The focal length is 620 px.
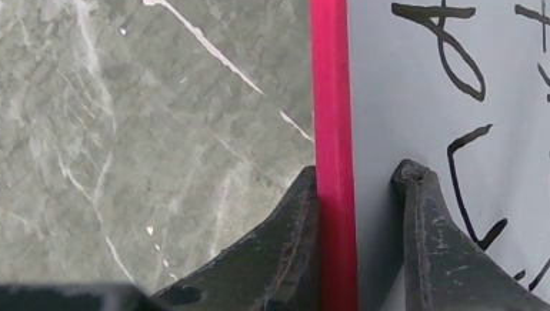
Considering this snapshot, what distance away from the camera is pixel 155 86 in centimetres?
37.5

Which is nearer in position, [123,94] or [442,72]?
[442,72]

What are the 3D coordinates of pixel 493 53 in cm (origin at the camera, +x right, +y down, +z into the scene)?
(6.8, -3.2, 18.4)

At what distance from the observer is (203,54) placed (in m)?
0.371

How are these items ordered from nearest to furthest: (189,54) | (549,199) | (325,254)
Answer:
(325,254), (549,199), (189,54)

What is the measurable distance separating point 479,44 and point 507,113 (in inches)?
1.18

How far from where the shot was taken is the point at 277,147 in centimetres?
36.8

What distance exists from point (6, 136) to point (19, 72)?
0.037m

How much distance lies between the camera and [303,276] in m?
0.103

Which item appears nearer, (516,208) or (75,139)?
(516,208)

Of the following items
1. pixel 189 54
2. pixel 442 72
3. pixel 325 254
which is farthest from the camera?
pixel 189 54

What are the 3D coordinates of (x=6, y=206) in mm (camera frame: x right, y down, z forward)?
(-148, 27, 387)

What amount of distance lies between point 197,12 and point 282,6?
0.160 ft

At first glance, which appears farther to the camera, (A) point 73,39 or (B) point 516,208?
(A) point 73,39

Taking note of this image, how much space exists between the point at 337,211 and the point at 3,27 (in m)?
0.315

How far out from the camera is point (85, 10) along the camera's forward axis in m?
0.377

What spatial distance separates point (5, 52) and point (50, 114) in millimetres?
44

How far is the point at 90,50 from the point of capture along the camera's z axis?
0.378 metres

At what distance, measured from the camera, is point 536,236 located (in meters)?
0.214

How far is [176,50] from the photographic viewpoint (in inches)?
14.66

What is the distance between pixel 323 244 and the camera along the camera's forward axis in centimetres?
13.0

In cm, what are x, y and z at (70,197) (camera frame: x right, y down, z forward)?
(-11.3, 2.3, 38.3)

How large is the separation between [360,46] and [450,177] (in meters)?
0.052
